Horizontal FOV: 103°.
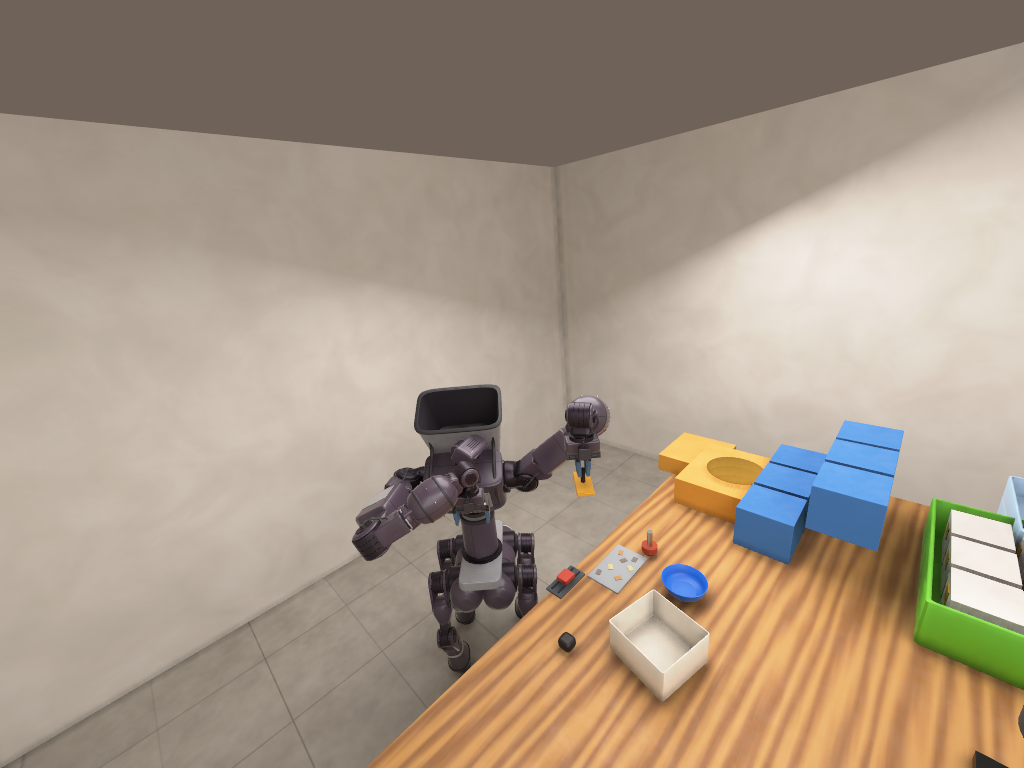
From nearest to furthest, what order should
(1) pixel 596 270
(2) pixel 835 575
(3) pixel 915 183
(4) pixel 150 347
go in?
(2) pixel 835 575, (4) pixel 150 347, (3) pixel 915 183, (1) pixel 596 270

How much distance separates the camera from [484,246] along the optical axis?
3.208 m

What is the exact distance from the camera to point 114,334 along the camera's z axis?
71.66 inches

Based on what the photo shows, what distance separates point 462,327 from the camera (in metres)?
3.185

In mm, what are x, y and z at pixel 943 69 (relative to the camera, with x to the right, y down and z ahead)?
(2076, -1513, 1959)

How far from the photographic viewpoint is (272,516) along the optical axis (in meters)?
2.418

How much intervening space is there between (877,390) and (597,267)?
84.04 inches

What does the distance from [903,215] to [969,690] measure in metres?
2.243

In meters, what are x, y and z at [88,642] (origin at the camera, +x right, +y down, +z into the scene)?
(-2.004, 1.223, 1.927)

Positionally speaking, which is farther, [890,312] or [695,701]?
[890,312]

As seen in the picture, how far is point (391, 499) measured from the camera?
1398mm

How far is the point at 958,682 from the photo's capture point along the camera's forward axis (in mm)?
1076

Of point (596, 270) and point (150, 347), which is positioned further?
point (596, 270)

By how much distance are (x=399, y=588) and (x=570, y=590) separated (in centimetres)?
151.4

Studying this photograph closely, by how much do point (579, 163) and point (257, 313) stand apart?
273.9cm

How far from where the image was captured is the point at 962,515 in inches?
56.54

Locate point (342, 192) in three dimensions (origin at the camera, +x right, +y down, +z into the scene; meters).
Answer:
(-0.999, -1.129, 2.400)

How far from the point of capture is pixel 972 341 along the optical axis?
2.144 metres

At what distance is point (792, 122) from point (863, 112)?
32.8 centimetres

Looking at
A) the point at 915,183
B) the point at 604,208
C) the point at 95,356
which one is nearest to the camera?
the point at 95,356

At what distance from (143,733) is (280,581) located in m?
0.795

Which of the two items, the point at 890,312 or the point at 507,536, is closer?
the point at 507,536

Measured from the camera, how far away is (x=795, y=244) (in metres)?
2.557
